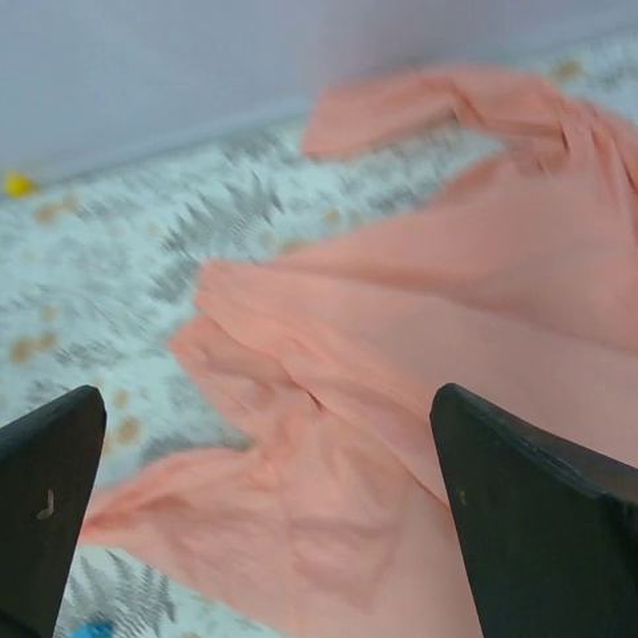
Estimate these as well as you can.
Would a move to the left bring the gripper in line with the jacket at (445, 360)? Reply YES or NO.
NO
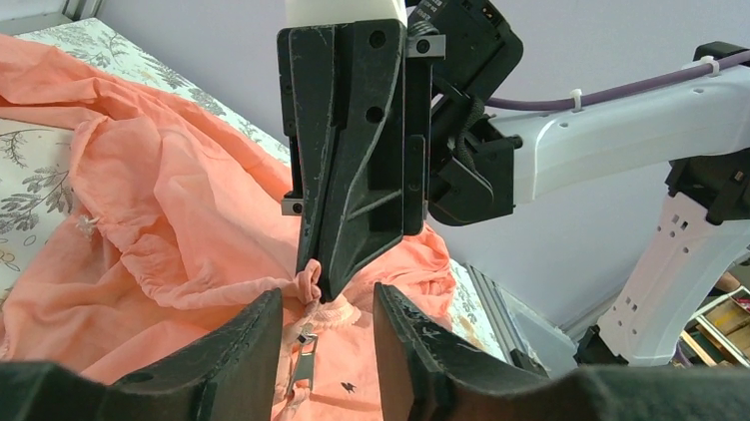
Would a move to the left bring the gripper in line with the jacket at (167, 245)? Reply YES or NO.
YES
